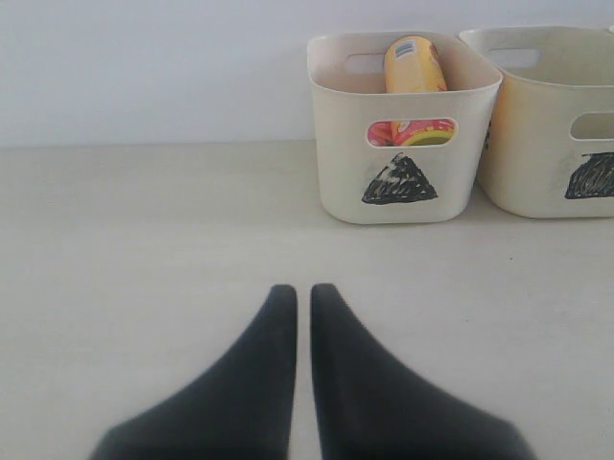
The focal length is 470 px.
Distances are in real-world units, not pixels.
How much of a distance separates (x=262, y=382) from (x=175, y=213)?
48.6cm

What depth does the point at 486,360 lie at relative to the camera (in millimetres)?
348

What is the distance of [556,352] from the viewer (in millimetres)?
354

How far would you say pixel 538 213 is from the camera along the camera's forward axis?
490 mm

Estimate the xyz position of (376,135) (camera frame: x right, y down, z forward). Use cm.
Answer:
(6.6, -6.8, 44.0)

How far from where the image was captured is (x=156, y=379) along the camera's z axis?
34.4cm

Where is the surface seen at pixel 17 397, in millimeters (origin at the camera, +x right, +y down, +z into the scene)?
(-201, 132, 334)

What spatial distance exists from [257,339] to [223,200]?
1.576 feet

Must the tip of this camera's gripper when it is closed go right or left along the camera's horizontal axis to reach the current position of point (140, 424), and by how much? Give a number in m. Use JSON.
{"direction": "left", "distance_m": 0.022}

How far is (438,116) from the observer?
0.41 metres

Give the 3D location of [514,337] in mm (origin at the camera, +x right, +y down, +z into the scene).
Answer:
(161, 100, 366)

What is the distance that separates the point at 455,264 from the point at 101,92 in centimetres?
51.5

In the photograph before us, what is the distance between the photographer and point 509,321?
38.0 cm

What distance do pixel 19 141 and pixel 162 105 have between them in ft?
0.72

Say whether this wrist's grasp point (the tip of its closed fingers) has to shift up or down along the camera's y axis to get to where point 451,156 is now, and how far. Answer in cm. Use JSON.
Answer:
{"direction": "up", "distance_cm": 8.0}

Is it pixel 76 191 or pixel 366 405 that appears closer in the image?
pixel 366 405

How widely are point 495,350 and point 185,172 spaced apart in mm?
430

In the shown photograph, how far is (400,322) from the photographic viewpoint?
1.254 feet

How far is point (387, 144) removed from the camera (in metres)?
0.44

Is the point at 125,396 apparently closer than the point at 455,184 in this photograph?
Yes

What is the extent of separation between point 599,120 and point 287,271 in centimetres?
31.8

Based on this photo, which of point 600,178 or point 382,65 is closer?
point 600,178

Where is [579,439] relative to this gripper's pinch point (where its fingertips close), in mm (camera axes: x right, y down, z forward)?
(169, 112, 177)

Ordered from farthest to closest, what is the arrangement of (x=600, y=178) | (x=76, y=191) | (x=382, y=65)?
(x=382, y=65), (x=76, y=191), (x=600, y=178)

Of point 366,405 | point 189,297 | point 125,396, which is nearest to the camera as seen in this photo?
point 366,405

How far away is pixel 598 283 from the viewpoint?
41.5 centimetres

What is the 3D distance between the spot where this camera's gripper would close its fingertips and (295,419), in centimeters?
22.0
